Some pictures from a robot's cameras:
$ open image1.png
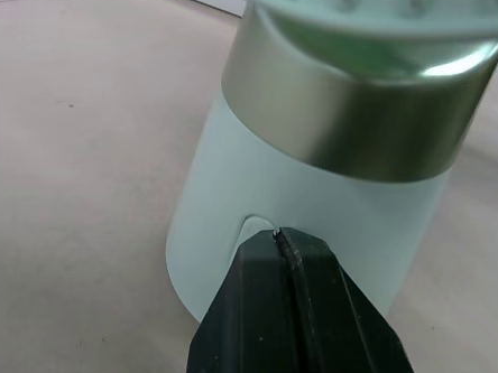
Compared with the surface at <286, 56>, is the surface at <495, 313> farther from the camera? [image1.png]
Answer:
Yes.
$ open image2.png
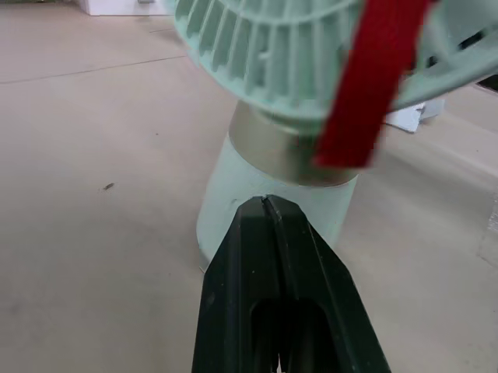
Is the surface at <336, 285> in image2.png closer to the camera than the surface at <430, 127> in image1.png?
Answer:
Yes.
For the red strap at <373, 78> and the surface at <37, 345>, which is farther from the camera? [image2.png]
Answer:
The surface at <37, 345>.
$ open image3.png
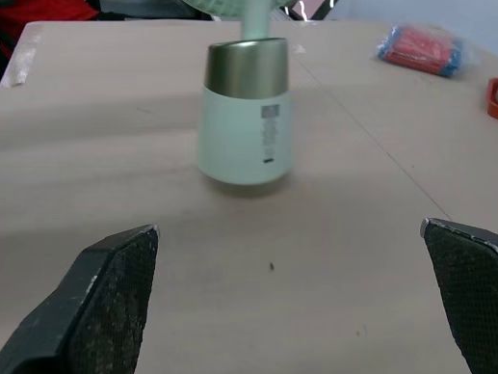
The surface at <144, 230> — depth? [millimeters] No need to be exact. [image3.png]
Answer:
91 mm.
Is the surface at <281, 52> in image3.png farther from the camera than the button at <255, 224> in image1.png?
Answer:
Yes.
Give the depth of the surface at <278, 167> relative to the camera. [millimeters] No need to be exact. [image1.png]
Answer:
99 mm.
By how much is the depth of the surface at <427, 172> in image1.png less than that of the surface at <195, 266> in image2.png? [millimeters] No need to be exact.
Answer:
53 mm.
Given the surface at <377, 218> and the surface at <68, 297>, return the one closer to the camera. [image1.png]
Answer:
The surface at <377, 218>.
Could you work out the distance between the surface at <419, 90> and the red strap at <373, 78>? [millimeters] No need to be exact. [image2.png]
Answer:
11 mm.
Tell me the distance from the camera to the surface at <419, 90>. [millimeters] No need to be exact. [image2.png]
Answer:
66 mm.
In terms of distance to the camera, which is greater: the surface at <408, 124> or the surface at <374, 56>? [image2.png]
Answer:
The surface at <408, 124>.
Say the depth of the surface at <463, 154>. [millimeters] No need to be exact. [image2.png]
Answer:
323 mm.
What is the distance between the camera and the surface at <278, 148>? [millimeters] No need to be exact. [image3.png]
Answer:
298 mm.
